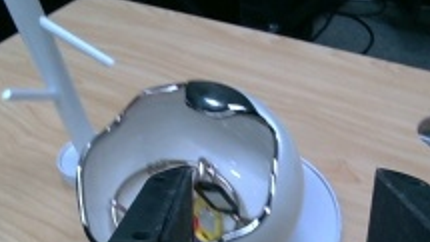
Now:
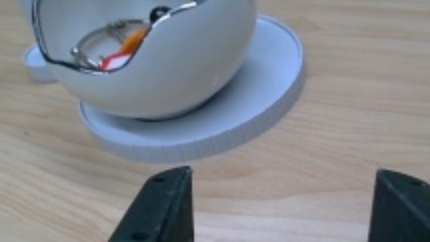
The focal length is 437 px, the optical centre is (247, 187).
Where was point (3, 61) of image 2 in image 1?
[36, 147]
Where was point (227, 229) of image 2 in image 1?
out of view
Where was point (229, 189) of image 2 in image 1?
out of view
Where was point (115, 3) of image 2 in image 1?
[158, 144]
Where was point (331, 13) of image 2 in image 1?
[372, 160]
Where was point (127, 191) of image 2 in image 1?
out of view
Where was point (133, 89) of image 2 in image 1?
out of view
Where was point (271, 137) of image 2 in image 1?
out of view
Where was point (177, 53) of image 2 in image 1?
out of view
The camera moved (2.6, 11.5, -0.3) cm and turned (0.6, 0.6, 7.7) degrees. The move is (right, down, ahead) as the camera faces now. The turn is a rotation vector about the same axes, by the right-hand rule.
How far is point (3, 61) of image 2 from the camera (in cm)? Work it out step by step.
Same point in image 1: (36, 147)
Lens distortion: small
Corrected for the turn = (36, 147) rotated by (-0.6, -0.6, -7.7) degrees = (27, 180)
Shift in y = 180 - 61 = 119 px
Pixels from centre = 180 - 187 = -7 px
Depth = (focal length * move down - pixels from centre * move ahead) / shift = (437 * 11.5 - (-7) * (-0.3)) / 119 = (5025.5 - 2.1) / 119 = 5023.4 / 119 = 42.2 cm
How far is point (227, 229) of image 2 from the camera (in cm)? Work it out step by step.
Same point in image 1: out of view, so can't triangulate
Estimated depth ≈ 23.4 cm
